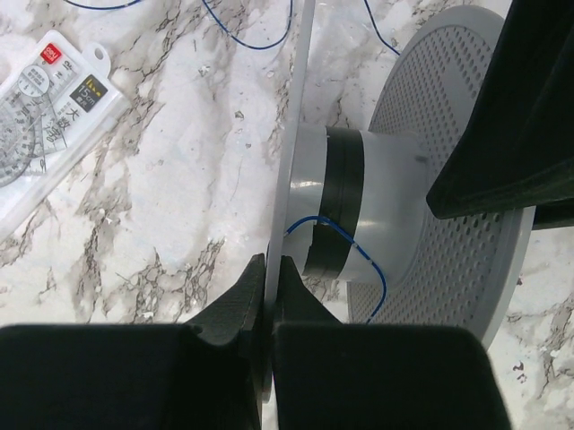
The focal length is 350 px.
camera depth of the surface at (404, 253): 16 cm
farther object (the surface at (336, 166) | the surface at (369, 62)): the surface at (369, 62)
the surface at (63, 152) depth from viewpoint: 28 cm
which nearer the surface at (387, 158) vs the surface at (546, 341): the surface at (387, 158)
